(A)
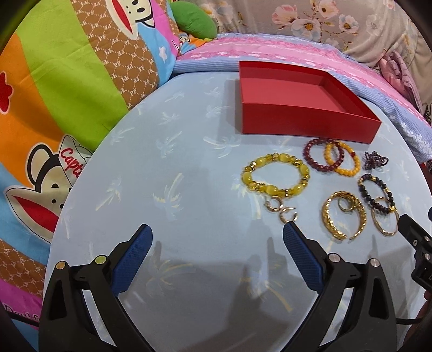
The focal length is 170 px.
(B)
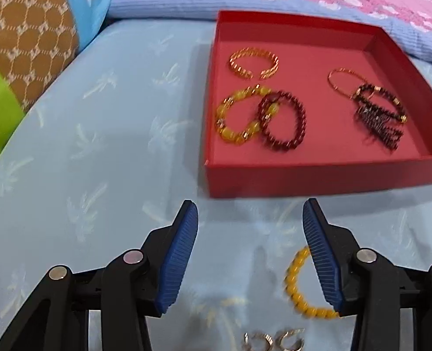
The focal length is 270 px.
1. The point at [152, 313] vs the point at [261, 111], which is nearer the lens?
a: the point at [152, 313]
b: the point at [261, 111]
a
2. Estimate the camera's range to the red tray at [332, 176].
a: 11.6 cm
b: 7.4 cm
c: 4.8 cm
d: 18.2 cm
d
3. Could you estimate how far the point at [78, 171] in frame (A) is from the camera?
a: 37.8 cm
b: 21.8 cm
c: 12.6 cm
b
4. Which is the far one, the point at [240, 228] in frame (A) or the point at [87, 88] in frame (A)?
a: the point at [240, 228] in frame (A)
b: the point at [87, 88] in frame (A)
b
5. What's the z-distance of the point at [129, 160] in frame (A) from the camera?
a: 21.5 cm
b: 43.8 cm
a
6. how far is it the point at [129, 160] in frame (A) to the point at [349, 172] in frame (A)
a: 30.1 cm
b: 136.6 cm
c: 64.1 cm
a
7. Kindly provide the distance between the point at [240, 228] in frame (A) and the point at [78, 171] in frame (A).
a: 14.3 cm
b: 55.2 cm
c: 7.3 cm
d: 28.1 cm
d
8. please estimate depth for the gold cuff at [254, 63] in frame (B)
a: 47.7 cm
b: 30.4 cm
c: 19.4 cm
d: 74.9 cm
b
